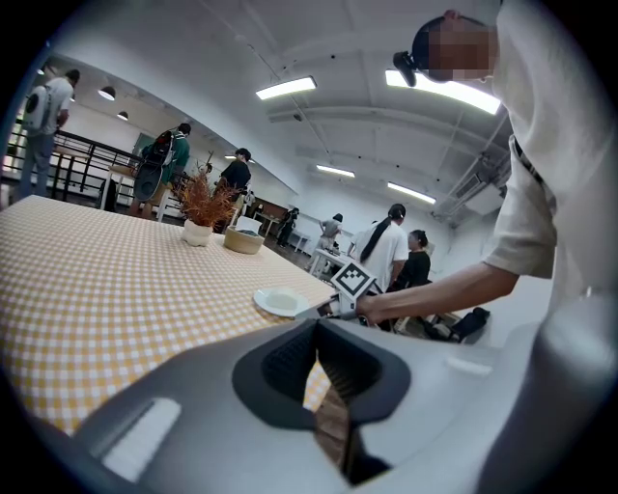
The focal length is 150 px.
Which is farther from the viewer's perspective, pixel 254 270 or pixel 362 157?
pixel 362 157

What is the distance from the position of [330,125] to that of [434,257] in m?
4.694

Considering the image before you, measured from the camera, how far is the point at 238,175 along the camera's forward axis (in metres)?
1.947

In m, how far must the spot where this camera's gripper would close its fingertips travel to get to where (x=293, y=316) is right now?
0.274

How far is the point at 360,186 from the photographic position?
4.499 m

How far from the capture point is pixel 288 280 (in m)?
0.592

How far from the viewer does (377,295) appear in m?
0.292

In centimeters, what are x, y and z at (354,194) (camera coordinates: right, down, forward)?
(146.3, -184.1, 481.7)

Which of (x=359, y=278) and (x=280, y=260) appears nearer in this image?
(x=359, y=278)

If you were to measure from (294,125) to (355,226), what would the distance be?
3.551 meters

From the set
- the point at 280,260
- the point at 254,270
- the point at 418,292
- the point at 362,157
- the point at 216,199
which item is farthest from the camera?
the point at 362,157

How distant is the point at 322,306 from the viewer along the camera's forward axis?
1.004ft

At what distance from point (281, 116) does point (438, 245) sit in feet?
19.197

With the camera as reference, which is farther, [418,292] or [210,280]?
[210,280]

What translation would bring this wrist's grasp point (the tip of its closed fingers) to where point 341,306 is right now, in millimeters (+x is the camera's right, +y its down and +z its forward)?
(50, 67, 171)

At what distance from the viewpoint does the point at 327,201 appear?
5199mm

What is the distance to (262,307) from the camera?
330mm

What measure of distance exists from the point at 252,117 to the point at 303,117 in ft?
5.080

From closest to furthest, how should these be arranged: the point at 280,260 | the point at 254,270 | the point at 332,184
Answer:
the point at 254,270 < the point at 280,260 < the point at 332,184

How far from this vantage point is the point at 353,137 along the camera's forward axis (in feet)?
9.595

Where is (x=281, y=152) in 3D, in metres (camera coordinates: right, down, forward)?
(-0.994, -2.993, 4.103)

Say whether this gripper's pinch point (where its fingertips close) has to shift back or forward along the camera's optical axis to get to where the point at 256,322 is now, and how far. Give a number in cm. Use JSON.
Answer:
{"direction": "forward", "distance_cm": 16.3}

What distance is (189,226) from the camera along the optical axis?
1.406ft

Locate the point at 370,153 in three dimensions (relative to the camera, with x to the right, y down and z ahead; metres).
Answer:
(1.467, -2.389, 3.219)

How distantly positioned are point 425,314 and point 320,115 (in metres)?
3.800

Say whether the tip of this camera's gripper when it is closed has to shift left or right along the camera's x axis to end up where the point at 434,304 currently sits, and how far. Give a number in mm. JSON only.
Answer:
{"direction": "right", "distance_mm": 232}

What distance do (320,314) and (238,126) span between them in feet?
14.097
